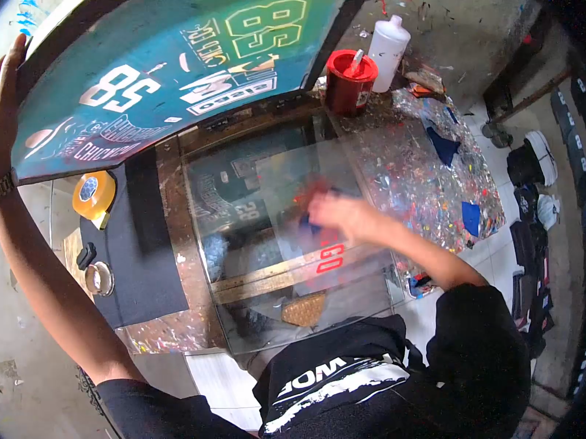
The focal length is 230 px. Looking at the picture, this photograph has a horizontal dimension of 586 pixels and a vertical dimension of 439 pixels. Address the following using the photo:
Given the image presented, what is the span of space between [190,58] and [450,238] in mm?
600

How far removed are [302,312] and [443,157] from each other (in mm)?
583

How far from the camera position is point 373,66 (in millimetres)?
388

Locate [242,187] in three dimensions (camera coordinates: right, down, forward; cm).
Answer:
(-16.5, -10.5, 72.2)

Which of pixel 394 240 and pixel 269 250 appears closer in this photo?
pixel 394 240

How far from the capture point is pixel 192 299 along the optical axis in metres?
0.451

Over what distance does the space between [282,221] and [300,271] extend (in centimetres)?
11.0

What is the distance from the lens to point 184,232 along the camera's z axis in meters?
0.480

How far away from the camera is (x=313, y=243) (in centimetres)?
46.4

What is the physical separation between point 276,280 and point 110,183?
1.750 feet

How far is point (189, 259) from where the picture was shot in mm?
470

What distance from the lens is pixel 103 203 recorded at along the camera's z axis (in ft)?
1.513

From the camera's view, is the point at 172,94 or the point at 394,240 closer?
the point at 172,94

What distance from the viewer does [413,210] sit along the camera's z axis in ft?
1.525

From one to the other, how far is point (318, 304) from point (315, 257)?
0.756 feet

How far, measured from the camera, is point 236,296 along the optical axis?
1.515ft

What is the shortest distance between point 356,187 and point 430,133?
0.941ft

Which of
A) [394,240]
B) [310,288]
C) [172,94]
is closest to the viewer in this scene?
[172,94]

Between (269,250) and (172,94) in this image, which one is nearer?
(172,94)

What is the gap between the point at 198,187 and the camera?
2.235 ft

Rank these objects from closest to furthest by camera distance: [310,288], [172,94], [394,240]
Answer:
[172,94], [394,240], [310,288]

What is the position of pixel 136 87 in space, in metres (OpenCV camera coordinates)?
(-0.179, -0.157, 0.183)

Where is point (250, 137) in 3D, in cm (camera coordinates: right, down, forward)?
(-11.6, -22.8, 58.8)
